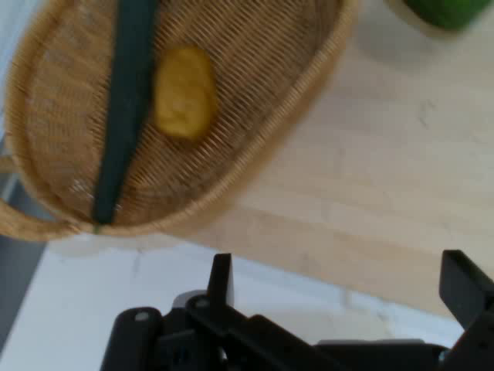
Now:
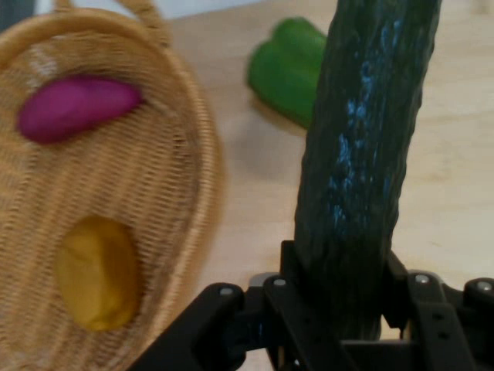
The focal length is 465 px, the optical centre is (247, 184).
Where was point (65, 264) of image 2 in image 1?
[186, 74]
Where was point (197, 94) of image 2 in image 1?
out of view
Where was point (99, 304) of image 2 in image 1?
[208, 116]
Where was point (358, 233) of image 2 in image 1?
out of view
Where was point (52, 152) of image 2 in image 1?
out of view
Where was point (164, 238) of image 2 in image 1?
[271, 89]
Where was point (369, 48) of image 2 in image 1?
out of view
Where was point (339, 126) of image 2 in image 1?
out of view
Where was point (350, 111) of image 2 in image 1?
out of view
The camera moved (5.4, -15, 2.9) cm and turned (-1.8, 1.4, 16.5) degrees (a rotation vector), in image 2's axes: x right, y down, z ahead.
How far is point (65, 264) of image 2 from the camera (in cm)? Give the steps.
In image 1: (186, 74)
Lens distortion: small
Without the rotation = (186, 74) rotated by (1.8, -1.4, -16.5) degrees = (143, 82)
Disparity in y = 82 - 264 = -182 px
Pixels from centre = 82 - 184 = -102 px
Depth = (focal length * move down - pixels from centre * move ahead) / disparity = (465 * (-15) - (-102) * 2.9) / (-182) = (-6975 - (-295.8)) / (-182) = -6679.2 / (-182) = 36.7 cm
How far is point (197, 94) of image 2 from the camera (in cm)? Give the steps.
In image 1: out of view, so can't triangulate
Depth by eye: about 33.2 cm
